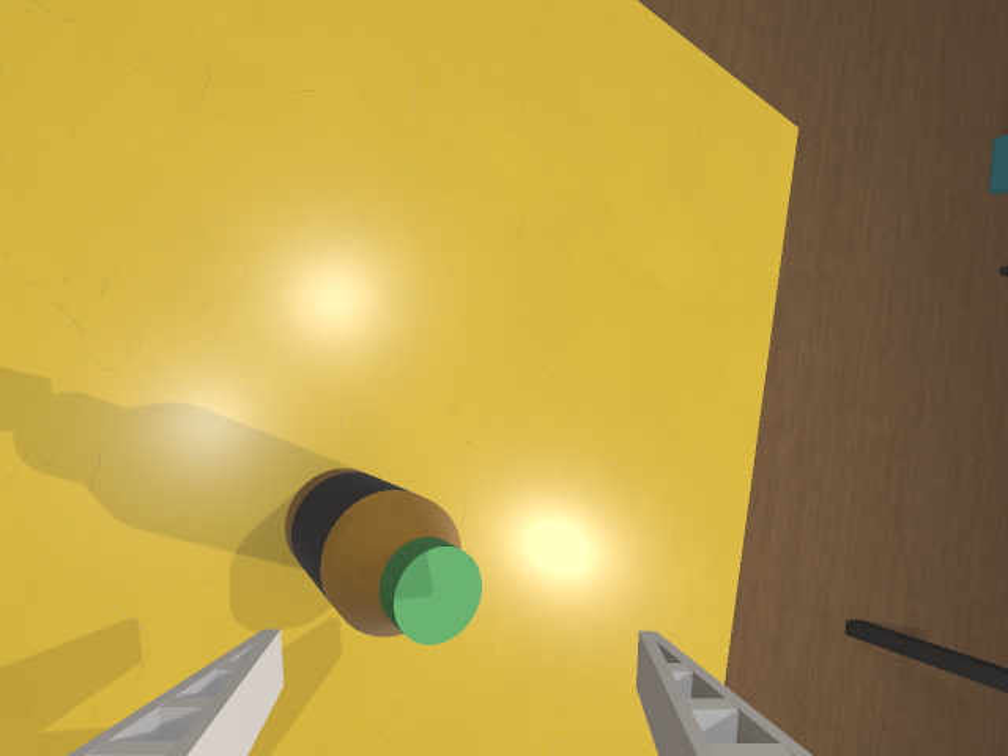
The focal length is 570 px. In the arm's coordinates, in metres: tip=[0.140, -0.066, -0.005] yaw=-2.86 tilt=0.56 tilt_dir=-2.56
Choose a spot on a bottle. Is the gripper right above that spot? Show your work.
Bottle: at (383, 556)
Where the gripper would land: (427, 629)
Gap right in the picture ≈ -0.009 m
Gap up in the picture ≈ 0.019 m
Picture right, in the arm's axes = (cos(yaw), sin(yaw)) = (cos(-2.86), sin(-2.86)) = (-0.961, -0.278)
Picture up, in the arm's axes = (-sin(yaw), cos(yaw)) = (0.278, -0.961)
Move = gap right × picture right + gap up × picture up = -0.009 × (-0.961, -0.278) + 0.019 × (0.278, -0.961) = (0.014, -0.016) m
New position = tip + move = (0.140, -0.066) + (0.014, -0.016) = (0.154, -0.082) m
Distance to move = √(0.014² + (-0.016)²) = 0.021 m
Lined up (within 0.02 m)? 0.021 ≥ 0.02, so no
